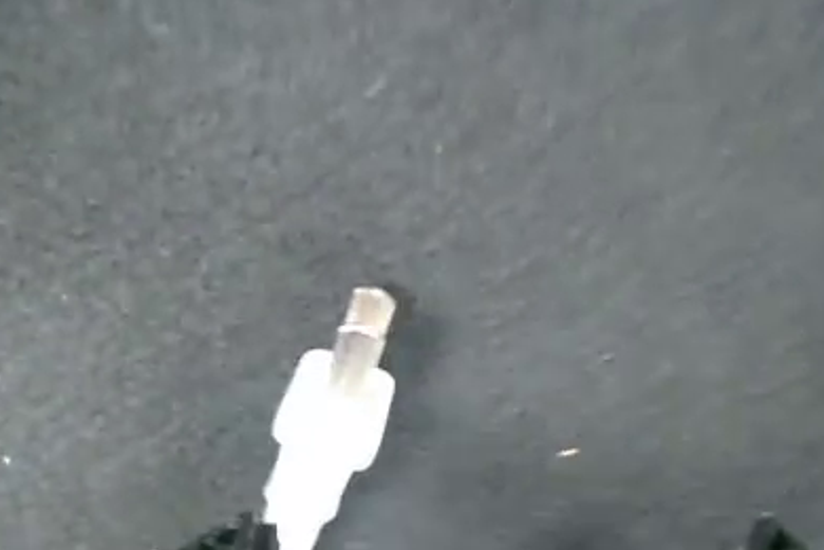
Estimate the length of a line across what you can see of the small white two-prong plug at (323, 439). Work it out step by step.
Physical span ≈ 1.7 cm
Edges: (272, 422), (375, 456)
Span in the image = √((375 − 272)² + (456 − 422)²) = 108 px
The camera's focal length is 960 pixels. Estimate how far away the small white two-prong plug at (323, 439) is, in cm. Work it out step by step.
Depth = focal length × physical span ÷ span in the image = 960 × 1.7 ÷ 108 = 15.1 cm
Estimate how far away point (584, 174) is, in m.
0.134
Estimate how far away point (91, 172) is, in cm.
13.7
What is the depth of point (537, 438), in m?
0.156
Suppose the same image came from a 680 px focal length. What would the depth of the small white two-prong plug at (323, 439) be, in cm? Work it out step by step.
Depth = focal length × physical span ÷ span in the image = 680 × 1.7 ÷ 108 = 10.7 cm
